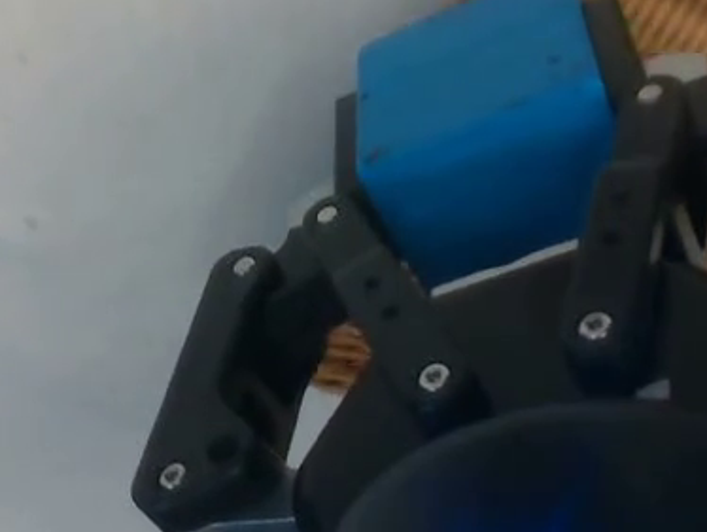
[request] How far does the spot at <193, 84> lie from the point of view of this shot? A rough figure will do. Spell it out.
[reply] three hundred ninety-six millimetres
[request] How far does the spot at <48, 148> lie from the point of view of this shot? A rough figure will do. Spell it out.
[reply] four hundred ten millimetres
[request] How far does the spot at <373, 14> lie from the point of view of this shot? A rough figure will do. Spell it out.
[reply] three hundred eighty-two millimetres
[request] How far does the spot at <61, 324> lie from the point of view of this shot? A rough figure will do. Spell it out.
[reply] four hundred sixty-four millimetres
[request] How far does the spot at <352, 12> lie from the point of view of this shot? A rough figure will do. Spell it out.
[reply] three hundred eighty-two millimetres
